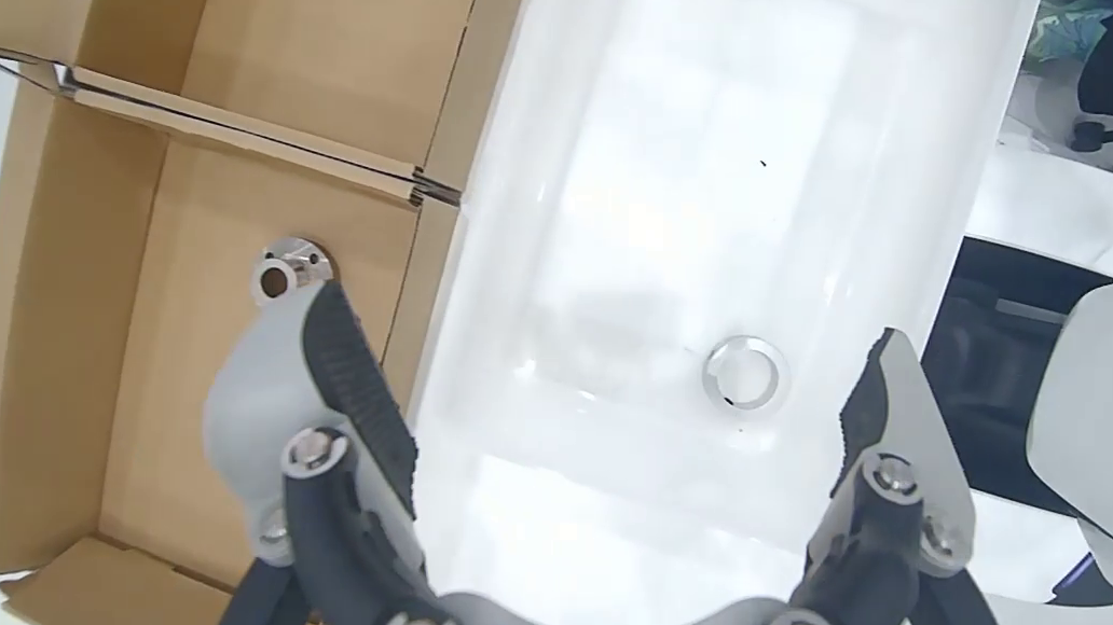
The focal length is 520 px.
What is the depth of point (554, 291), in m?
0.317
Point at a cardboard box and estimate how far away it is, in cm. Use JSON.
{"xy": [247, 47], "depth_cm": 31.7}
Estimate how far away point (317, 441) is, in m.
0.079
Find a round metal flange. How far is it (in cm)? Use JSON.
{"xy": [290, 264], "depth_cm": 30.4}
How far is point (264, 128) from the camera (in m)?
0.253
